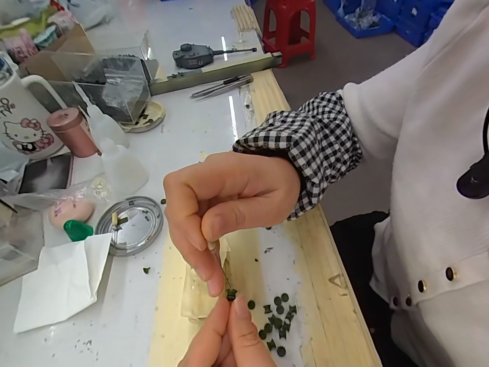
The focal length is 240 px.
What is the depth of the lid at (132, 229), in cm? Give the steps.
Opposite edges: (109, 252), (162, 210)
Physical size ~ 8.4 cm
Apparent size = sqrt((162 - 109)**2 + (252 - 210)**2) = 68 px
Depth = focal length * physical size / apparent size = 240 * 8.4 / 68 = 29.6 cm
